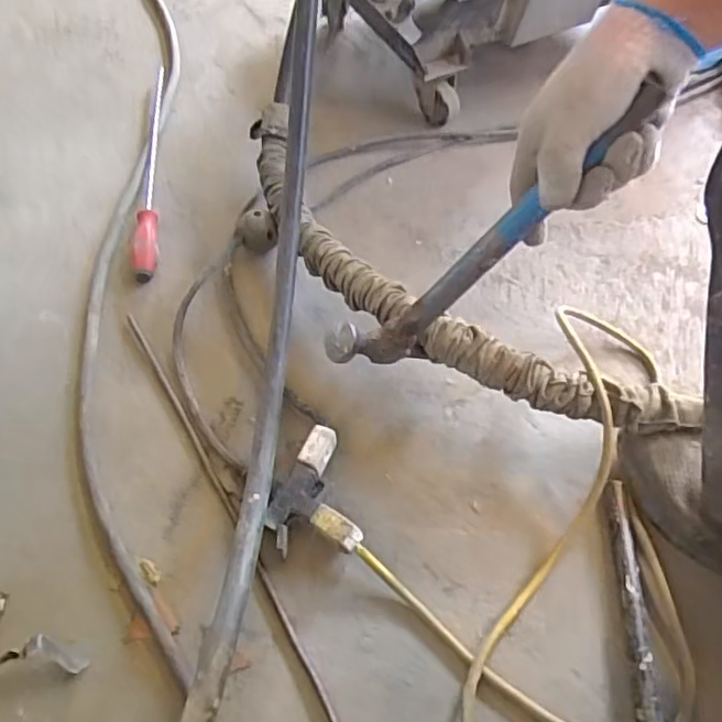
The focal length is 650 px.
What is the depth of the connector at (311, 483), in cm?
53.4
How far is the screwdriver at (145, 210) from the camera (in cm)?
79.3
